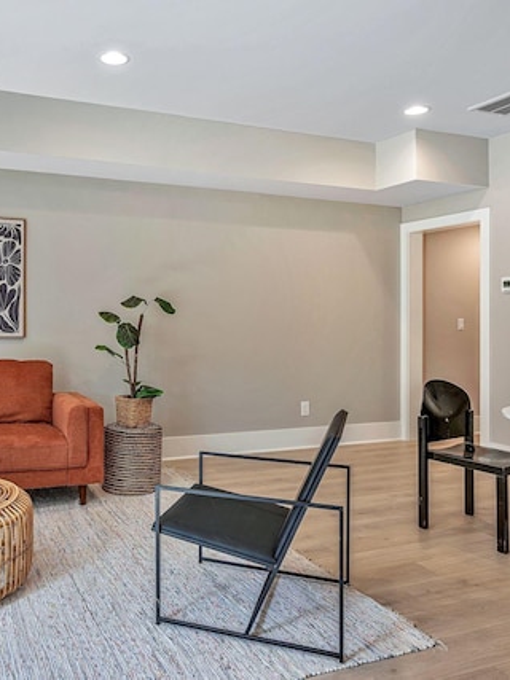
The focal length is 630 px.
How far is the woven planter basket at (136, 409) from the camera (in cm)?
421.9
